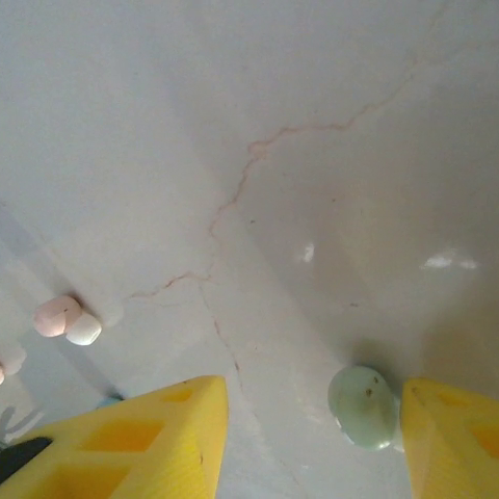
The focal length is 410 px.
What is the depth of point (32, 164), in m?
0.127
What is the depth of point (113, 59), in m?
0.091
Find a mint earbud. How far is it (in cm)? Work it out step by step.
Pixel: (365, 406)
Opposite edges: (344, 369), (385, 446)
Span in the image = √((385 - 344)² + (446 - 369)²) = 87 px
Actual span ≈ 2.1 cm
Distance = focal length × actual span / span in the image = 410 × 2.1 / 87 = 9.9 cm
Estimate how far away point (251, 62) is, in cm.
7.6
